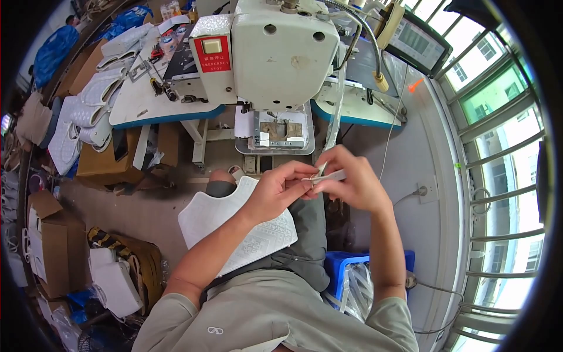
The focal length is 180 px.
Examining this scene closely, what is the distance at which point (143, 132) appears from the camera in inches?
24.00

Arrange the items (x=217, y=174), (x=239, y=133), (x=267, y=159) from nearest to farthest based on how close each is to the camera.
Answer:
1. (x=239, y=133)
2. (x=217, y=174)
3. (x=267, y=159)

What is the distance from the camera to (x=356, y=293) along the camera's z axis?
470 mm

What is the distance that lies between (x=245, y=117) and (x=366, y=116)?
444 mm

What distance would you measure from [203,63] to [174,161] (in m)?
0.981

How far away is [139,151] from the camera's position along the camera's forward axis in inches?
23.56

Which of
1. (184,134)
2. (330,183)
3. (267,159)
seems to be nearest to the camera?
(330,183)

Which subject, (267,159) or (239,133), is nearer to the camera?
(239,133)

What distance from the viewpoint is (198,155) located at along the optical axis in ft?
3.392

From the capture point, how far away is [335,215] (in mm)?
1177

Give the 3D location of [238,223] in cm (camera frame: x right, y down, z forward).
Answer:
(-6.4, 7.5, 31.5)

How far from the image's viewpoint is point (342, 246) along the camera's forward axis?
39.60 inches

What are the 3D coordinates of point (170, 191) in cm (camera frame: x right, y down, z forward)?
(-68.4, 6.8, 106.0)

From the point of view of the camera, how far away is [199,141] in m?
1.034

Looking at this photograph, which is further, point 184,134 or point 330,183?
point 184,134

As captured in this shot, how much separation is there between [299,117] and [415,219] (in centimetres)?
55.9

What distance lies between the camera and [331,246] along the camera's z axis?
1018mm

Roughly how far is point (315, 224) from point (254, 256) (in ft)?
0.724

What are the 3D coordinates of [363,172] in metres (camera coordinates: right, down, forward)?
(0.141, -0.014, 0.263)

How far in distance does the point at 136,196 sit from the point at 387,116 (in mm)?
1505

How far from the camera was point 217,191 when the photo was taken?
569 millimetres

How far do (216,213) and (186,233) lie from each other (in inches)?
4.29
